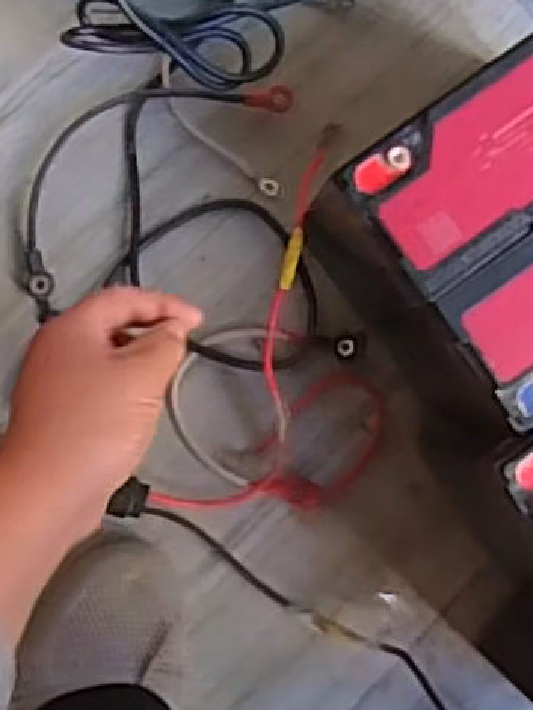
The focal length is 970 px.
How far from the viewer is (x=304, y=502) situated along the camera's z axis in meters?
0.587

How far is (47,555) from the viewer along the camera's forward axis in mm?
373

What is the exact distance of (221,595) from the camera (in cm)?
59.0

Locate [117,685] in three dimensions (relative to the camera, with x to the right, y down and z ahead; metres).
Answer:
(-0.081, 0.177, 0.538)

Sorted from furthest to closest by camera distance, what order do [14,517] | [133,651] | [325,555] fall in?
1. [325,555]
2. [133,651]
3. [14,517]

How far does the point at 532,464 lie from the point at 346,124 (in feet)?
0.879

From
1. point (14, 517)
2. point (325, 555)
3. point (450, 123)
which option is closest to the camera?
point (14, 517)

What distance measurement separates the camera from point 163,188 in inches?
23.72

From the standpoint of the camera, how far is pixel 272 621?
59.2 cm

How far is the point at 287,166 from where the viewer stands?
1.988 ft

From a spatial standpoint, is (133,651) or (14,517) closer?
(14,517)

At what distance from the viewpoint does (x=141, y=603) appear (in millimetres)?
558

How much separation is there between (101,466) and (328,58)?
334mm

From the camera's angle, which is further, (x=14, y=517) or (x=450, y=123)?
(x=450, y=123)

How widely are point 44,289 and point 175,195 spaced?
100 mm

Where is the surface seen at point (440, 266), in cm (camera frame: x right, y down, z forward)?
(8.0, -4.1, 44.2)

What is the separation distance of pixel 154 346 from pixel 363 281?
0.642ft

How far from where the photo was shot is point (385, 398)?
1.984ft

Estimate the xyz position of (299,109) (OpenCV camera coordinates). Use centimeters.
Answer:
(2.1, -15.7, 60.8)

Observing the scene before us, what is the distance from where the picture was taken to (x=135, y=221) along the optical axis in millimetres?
586

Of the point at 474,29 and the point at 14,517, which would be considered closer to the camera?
the point at 14,517

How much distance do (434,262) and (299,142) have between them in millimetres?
199

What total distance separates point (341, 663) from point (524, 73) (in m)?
0.361
